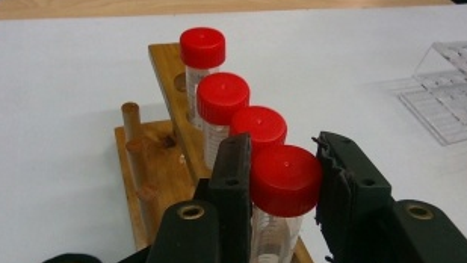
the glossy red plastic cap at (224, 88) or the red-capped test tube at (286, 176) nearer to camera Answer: The red-capped test tube.
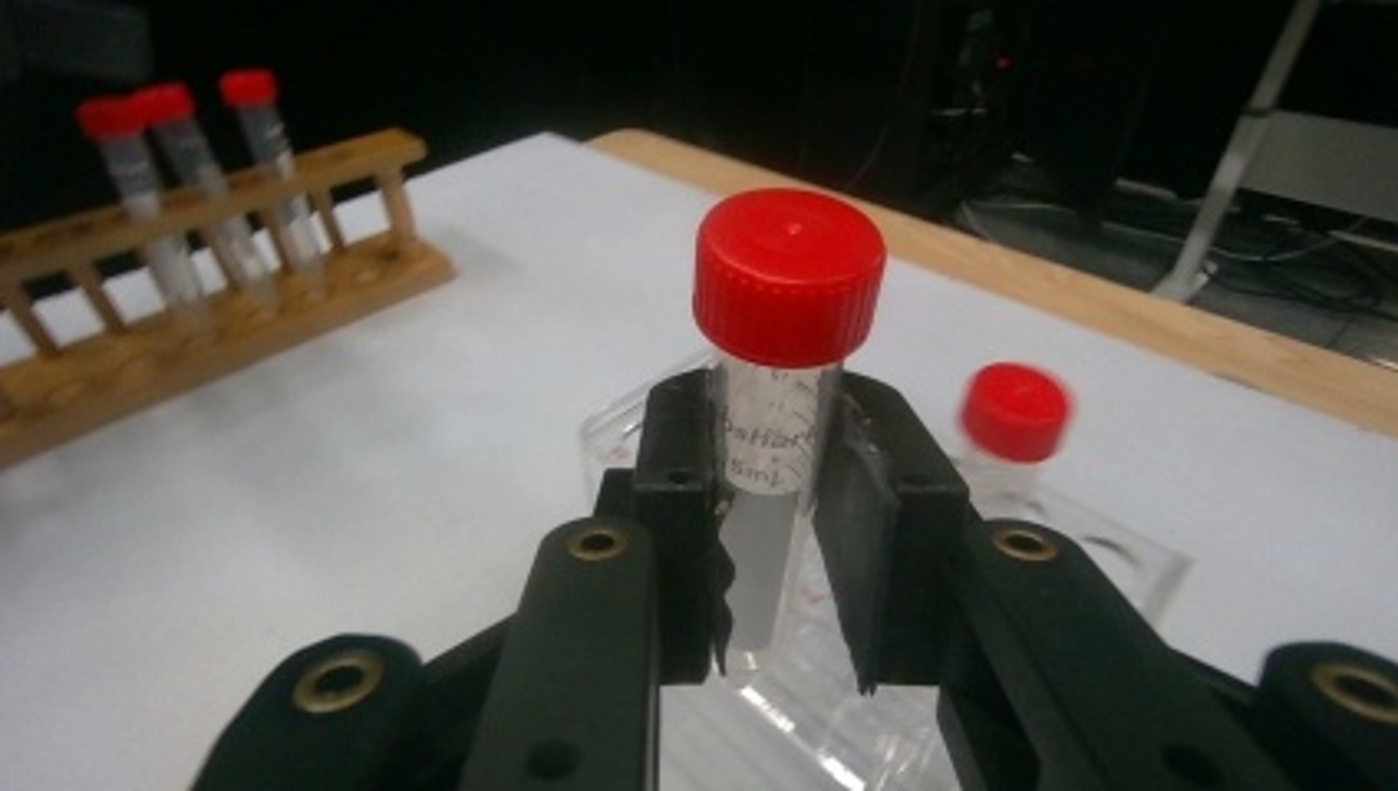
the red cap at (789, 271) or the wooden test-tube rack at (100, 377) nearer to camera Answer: The red cap.
